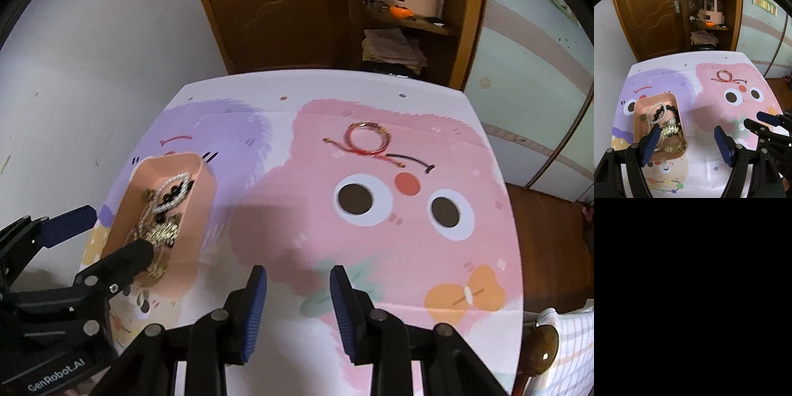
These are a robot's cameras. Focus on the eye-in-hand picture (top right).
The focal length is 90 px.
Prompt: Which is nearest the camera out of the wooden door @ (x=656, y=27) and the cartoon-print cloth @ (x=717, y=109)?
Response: the cartoon-print cloth

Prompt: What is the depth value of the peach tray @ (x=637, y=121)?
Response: 23cm

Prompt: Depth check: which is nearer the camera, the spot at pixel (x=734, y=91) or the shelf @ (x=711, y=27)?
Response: the spot at pixel (x=734, y=91)

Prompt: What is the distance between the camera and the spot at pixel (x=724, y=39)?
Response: 82cm

